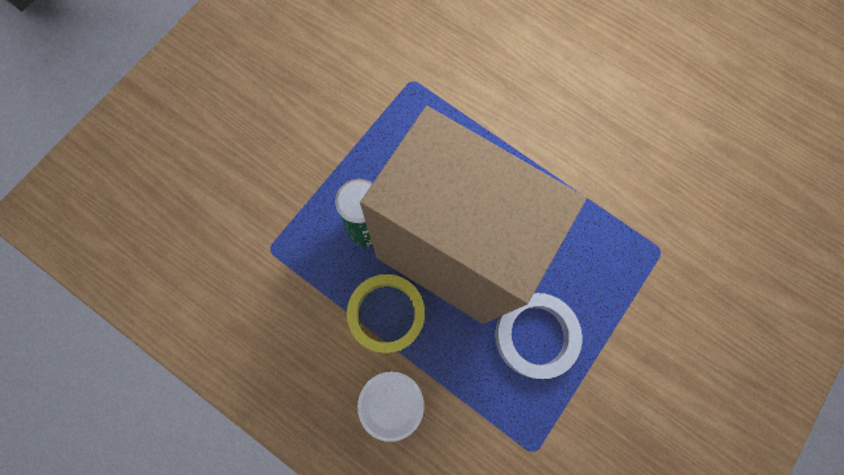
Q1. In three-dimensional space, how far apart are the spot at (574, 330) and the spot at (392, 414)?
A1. Roughly 26.0 centimeters.

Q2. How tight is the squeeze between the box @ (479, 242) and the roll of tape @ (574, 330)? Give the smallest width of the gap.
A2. Roughly 1.4 centimeters.

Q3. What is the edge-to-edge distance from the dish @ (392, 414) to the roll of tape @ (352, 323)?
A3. Roughly 2.4 centimeters.

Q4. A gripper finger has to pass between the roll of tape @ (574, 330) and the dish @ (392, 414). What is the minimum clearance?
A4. Roughly 11.6 centimeters.

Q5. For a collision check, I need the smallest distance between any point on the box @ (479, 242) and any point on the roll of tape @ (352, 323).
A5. Roughly 0.7 centimeters.

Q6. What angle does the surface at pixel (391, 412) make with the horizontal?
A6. Roughly 0°.

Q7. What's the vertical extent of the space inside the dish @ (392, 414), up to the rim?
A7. Roughly 1.2 centimeters.

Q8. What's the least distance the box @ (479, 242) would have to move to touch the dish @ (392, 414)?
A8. Roughly 11.0 centimeters.

